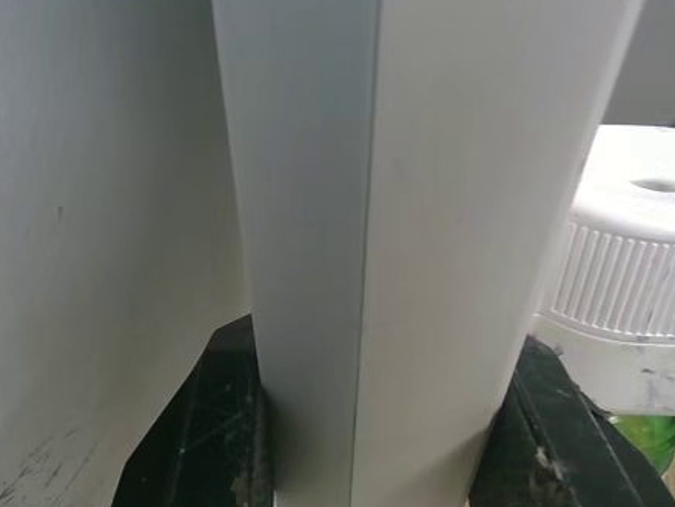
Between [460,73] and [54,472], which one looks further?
[54,472]

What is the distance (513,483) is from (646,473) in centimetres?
1.3

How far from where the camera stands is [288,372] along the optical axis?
66 millimetres

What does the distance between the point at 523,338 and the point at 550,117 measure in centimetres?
2.3

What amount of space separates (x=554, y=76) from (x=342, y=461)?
1.83 inches

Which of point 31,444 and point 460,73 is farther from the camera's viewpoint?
point 31,444

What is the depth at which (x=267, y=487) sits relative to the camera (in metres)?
0.07

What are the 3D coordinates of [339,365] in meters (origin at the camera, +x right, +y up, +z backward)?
(0.000, -0.011, -0.062)

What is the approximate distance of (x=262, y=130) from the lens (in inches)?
2.11

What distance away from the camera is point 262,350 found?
6.6 cm

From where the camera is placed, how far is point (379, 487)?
74 millimetres

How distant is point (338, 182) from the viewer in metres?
0.05

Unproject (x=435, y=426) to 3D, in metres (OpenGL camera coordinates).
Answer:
(0.011, -0.019, -0.068)

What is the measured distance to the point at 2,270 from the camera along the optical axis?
71mm

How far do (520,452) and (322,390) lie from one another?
2.2cm

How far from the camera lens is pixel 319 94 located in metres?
0.05

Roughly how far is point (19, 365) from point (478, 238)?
0.198 feet

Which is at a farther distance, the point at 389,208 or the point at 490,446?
the point at 490,446

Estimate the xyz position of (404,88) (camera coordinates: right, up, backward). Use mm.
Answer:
(5, 13, -49)

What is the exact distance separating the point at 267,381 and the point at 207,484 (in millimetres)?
14

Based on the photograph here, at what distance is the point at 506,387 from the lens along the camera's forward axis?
6.8 cm
